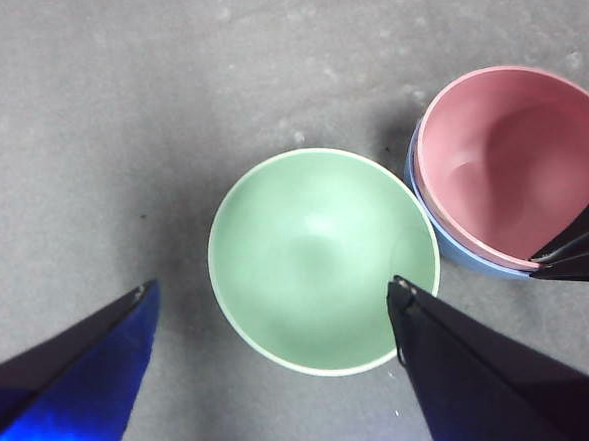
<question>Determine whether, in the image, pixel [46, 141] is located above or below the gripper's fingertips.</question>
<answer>above</answer>
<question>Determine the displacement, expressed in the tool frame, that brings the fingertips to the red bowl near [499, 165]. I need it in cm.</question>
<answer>right: 19.2 cm, down: 3.7 cm, forward: 26.4 cm</answer>
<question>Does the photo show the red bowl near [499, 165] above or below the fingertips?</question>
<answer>above</answer>
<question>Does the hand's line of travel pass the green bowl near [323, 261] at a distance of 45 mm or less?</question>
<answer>nope</answer>
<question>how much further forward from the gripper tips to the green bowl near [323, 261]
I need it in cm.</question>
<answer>20.7 cm</answer>
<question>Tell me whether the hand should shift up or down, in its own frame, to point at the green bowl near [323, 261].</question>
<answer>down</answer>
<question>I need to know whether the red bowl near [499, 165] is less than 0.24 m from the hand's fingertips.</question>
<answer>nope</answer>
